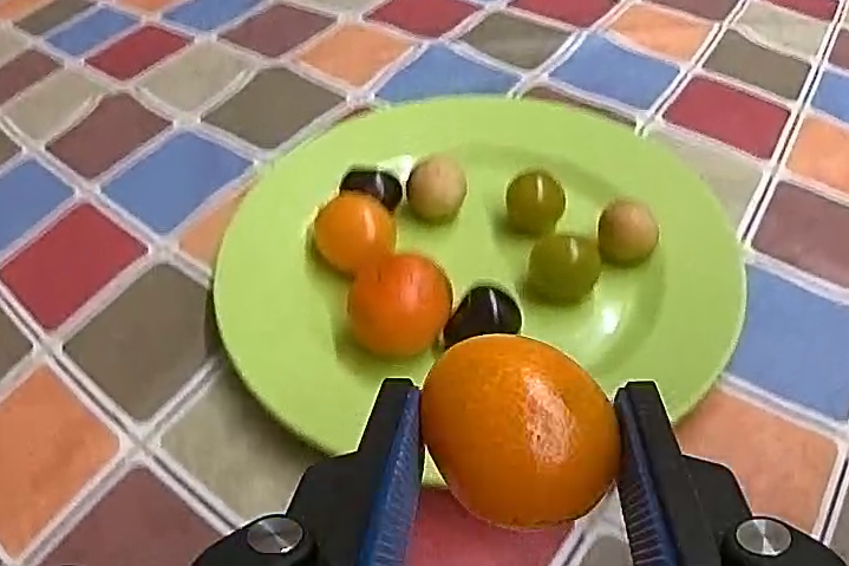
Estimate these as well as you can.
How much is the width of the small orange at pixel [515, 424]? 3.0 centimeters
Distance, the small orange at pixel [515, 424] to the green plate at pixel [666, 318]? 18.9 centimeters
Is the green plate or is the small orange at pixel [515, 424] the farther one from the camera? The green plate
